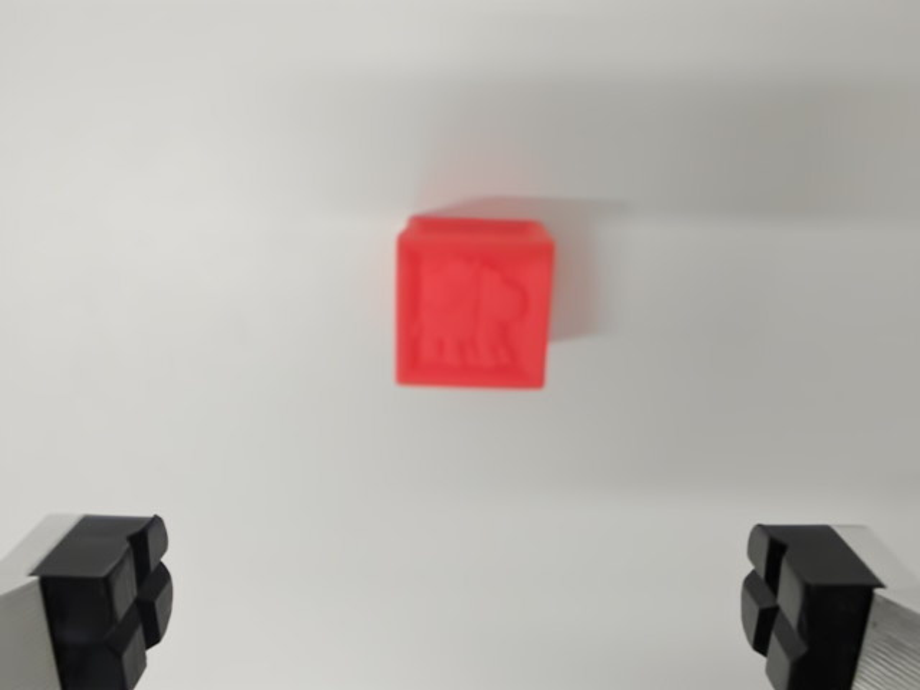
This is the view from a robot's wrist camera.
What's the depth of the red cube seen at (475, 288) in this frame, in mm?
251 millimeters
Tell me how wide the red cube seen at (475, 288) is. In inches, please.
2.1 inches
